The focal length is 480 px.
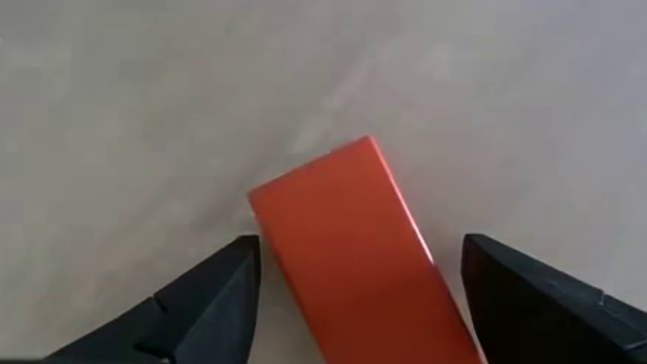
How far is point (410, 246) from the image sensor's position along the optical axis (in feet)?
0.316

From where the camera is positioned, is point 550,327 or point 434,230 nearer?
point 550,327

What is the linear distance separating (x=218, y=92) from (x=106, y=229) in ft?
0.133

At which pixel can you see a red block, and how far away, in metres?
[366, 302], 0.095 metres

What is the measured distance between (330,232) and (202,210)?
0.032 m

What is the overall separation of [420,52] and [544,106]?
0.033 metres

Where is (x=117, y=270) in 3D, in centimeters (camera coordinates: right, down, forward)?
(-4.6, 2.0, 10.8)

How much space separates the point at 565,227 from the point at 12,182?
12.9cm

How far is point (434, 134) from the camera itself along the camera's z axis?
0.114 meters

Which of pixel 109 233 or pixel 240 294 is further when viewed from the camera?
pixel 109 233

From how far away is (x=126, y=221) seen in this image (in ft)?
0.358

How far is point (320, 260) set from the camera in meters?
0.096

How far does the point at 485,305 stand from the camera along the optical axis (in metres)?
0.093

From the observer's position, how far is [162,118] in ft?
0.367

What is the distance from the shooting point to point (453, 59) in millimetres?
117

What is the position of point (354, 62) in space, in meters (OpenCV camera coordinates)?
(0.008, -0.029, 0.116)

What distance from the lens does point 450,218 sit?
0.112 m
